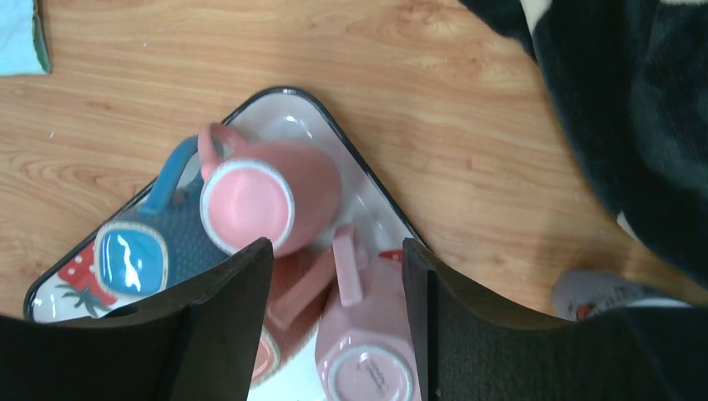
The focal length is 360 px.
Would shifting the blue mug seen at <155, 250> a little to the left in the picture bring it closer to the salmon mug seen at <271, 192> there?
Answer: no
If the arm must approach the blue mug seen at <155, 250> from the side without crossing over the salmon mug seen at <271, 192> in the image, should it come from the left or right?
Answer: left
